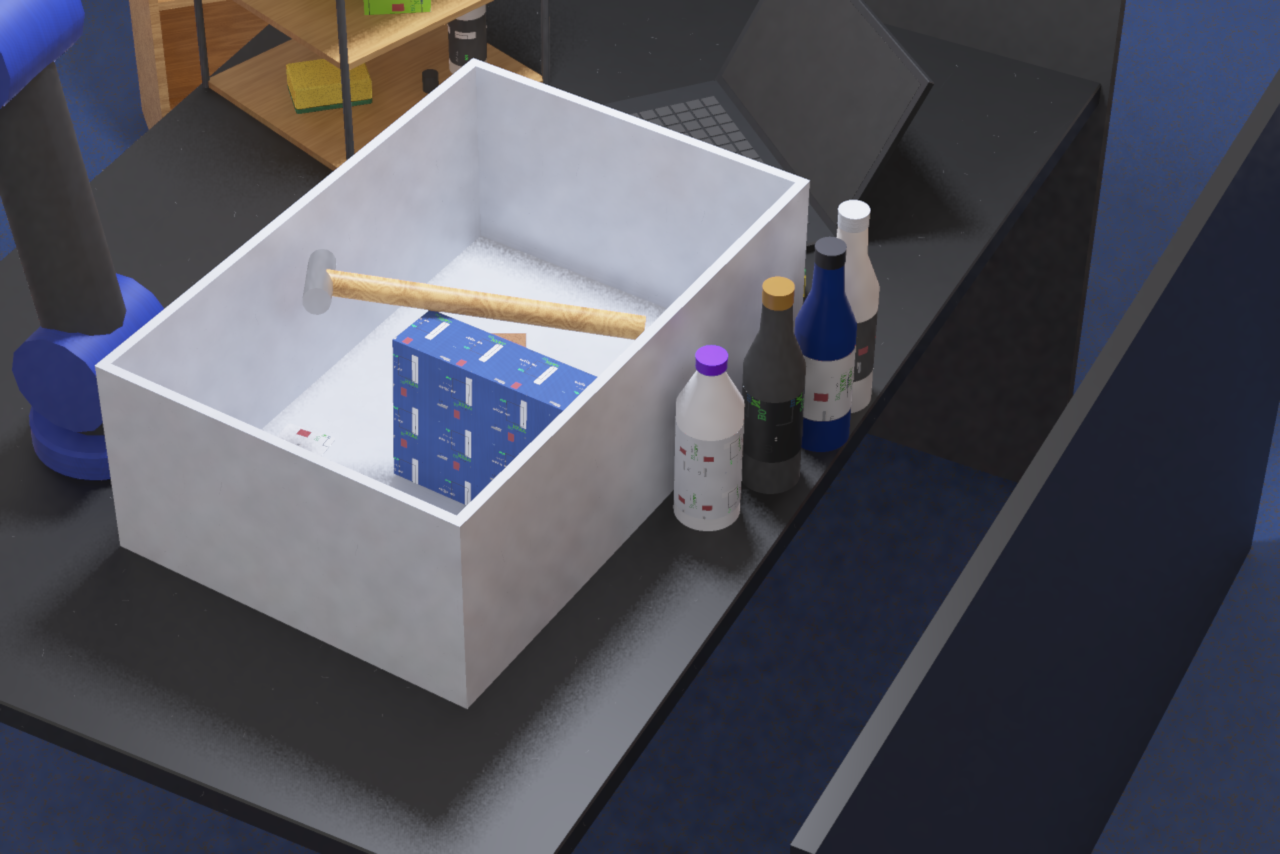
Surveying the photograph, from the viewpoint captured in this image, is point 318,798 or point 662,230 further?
point 662,230

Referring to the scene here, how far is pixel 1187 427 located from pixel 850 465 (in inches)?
32.98

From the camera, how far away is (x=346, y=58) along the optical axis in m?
3.150

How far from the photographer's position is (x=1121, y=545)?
295.9 cm

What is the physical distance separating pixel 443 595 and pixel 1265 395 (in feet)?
4.285

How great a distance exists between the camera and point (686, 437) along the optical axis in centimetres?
276.5

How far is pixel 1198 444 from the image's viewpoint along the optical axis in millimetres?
3181

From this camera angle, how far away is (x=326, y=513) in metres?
2.597

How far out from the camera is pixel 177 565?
2.771 m

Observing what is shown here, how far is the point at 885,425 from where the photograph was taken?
3.899 meters

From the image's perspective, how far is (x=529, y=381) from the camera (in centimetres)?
273.8

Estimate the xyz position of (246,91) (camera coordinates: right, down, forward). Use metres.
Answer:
(-0.451, -0.384, 3.382)

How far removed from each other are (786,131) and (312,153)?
529mm

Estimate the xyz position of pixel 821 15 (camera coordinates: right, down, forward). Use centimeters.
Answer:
(20.0, -45.4, 325.7)

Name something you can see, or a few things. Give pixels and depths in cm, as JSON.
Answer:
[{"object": "bottle", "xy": [708, 445], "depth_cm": 276.0}, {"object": "box", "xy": [470, 403], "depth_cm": 276.8}]

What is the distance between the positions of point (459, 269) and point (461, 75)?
221 millimetres

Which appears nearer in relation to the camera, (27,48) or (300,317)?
(27,48)

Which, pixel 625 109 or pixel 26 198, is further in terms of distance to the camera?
pixel 625 109
